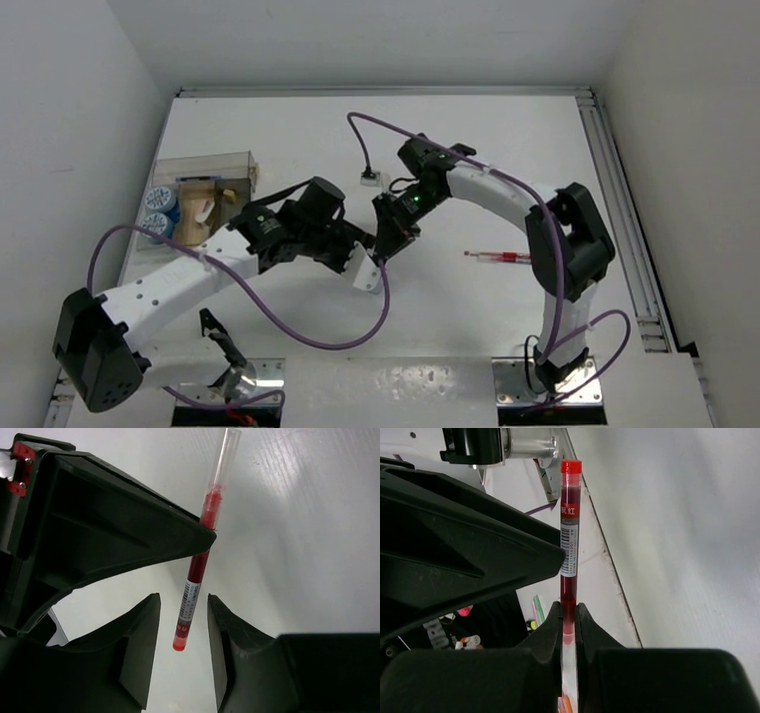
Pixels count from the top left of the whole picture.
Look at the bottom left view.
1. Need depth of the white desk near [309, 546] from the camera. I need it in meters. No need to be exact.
0.24 m
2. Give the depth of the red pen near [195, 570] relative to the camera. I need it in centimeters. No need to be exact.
14 cm
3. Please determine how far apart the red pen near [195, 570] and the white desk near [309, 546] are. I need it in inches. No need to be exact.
6 in
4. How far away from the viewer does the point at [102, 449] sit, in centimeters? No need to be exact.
34 cm
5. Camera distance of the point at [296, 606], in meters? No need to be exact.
0.27 m
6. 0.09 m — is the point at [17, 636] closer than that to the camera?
No
